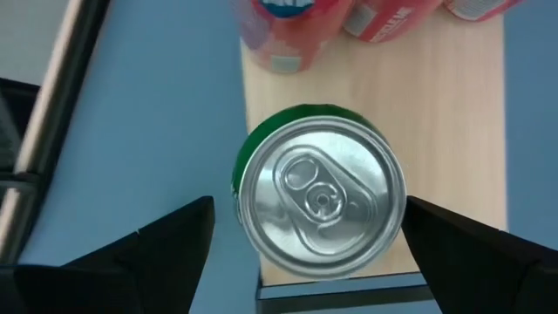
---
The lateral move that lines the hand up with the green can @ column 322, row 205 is 0.4 centimeters to the right.
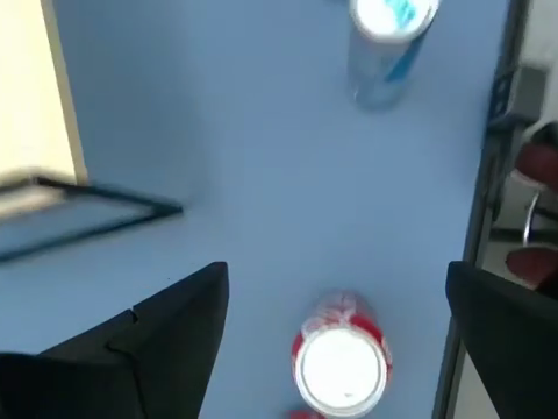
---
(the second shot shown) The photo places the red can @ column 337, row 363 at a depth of 23.6 centimeters.
